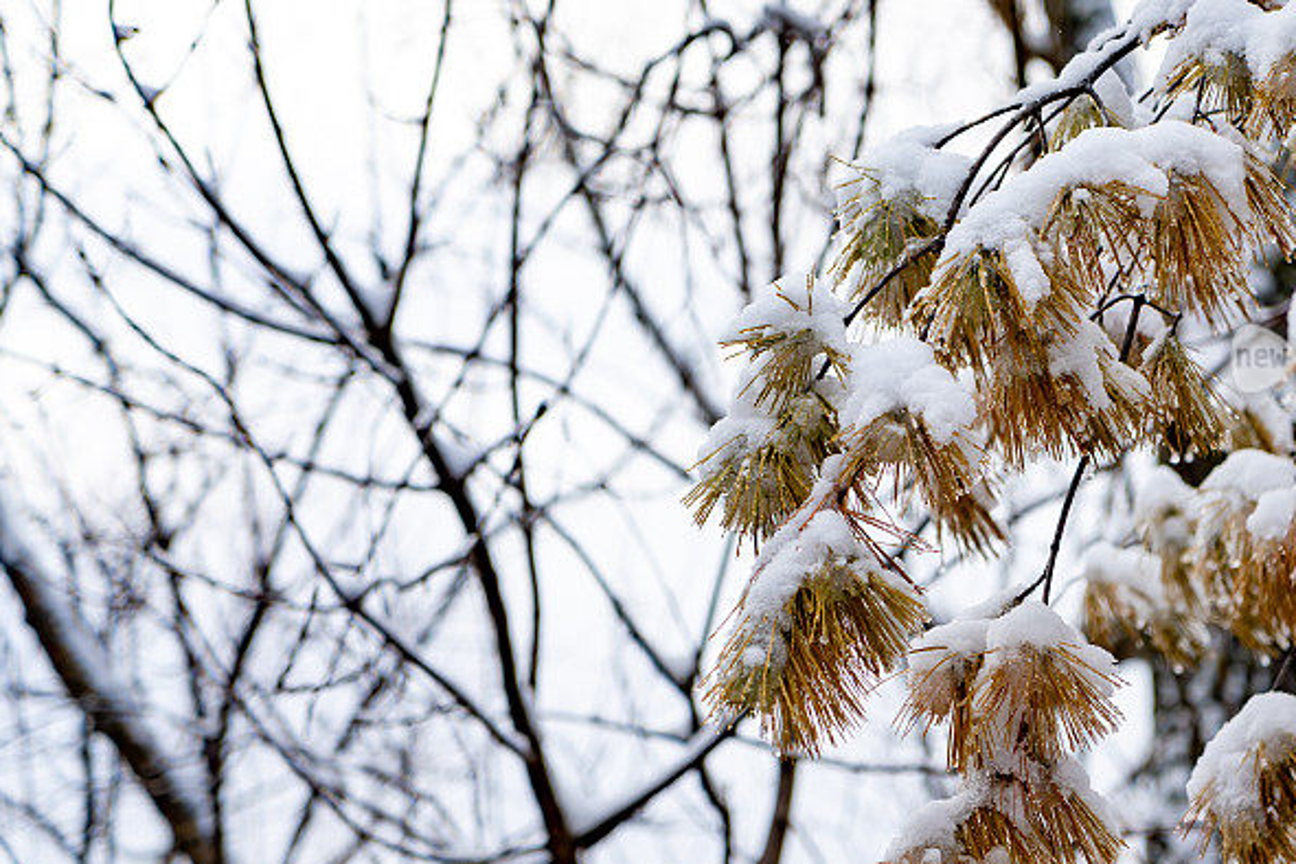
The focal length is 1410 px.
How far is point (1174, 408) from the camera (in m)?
0.902
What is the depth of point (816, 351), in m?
0.745
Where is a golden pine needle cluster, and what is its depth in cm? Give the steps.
Location: (814, 632)
Edges: (764, 731), (865, 533)
Apparent size = √((865 - 764)² + (731 - 533)²) = 222 px
Real size ≈ 10.7 cm
Distance = focal length · real size / apparent size = 1410 · 10.7 / 222 = 68.0 cm
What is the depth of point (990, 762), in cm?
76.5
